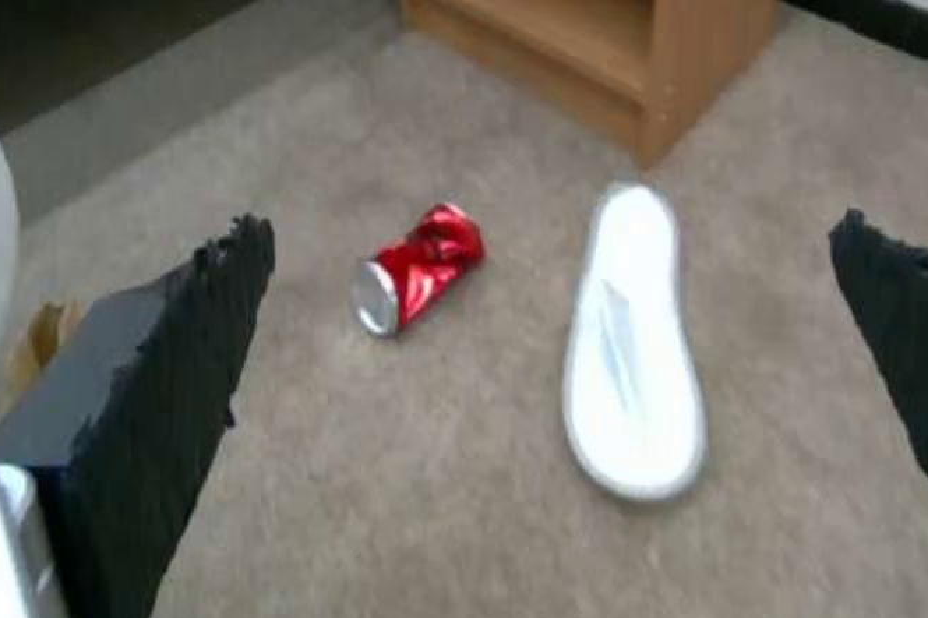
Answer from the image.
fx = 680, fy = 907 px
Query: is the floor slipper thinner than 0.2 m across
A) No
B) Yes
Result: B
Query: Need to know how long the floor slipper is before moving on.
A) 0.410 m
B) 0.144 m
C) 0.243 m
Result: C
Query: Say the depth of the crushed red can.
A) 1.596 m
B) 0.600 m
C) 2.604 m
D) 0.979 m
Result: B
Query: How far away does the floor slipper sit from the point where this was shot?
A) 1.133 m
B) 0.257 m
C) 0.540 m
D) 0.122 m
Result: C
